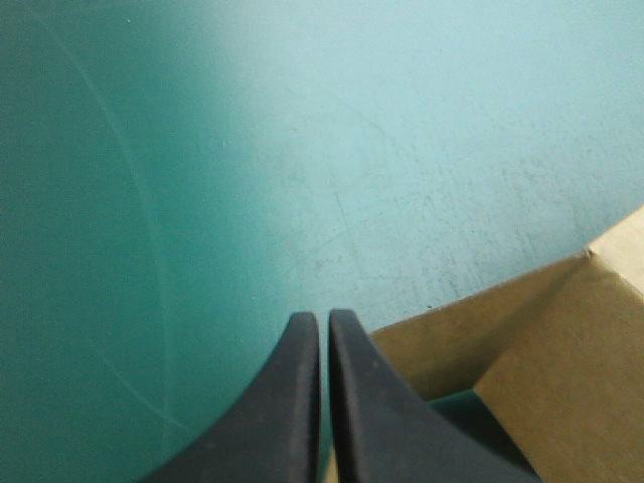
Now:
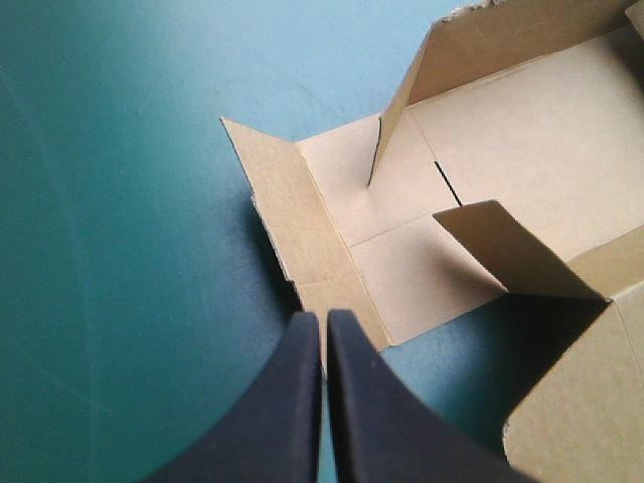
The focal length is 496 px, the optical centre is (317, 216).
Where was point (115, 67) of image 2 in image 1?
[204, 104]
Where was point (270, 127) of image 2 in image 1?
[342, 163]
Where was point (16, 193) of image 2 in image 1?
[111, 214]
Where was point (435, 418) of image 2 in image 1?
on the gripper
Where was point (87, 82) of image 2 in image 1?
[179, 116]
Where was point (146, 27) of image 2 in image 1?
[234, 68]
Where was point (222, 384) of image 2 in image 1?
hidden
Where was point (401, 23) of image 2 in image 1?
[475, 67]
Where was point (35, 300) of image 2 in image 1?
[121, 313]
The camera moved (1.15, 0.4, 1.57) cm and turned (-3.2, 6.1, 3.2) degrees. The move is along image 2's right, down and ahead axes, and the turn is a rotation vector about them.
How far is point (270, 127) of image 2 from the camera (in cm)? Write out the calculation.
In image 1: (342, 163)
Lens distortion: small
Without the rotation = (342, 163) rotated by (3.2, -6.1, -3.2) degrees = (285, 135)
Shift in x = 285 - 270 = 15 px
Pixels from centre = 285 - 317 = -32 px
Depth = (focal length * move right - pixels from centre * move ahead) / shift = (496 * 1.15 - (-32) * 1.57) / 15 = (570.4 - (-50.24)) / 15 = 620.64 / 15 = 41.4 cm
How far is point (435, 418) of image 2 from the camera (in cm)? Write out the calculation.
In image 1: it moves with the camera, so can't triangulate
Depth by eye ≈ 7.4 cm
